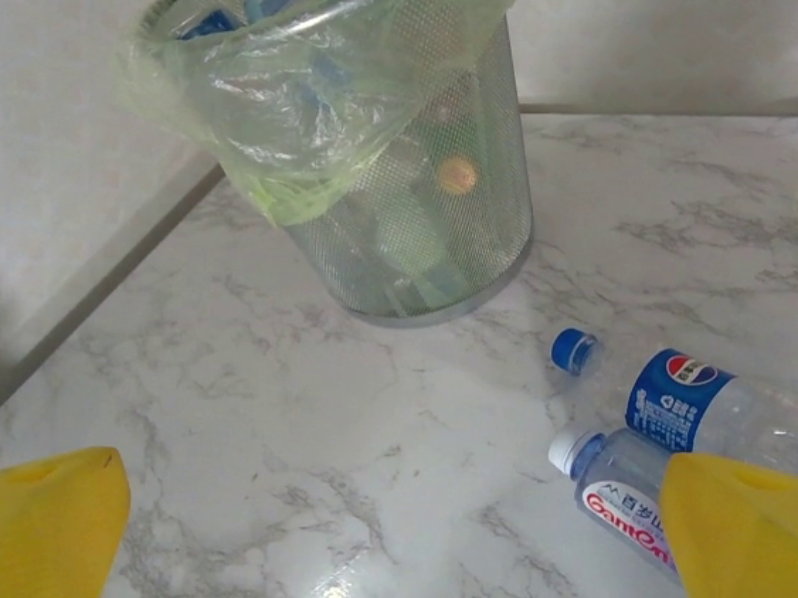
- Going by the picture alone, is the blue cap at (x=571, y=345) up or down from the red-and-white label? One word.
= up
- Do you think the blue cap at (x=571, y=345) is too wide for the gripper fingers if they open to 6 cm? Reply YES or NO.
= NO.
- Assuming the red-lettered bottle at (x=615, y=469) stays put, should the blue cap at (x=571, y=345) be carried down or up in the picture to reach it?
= down
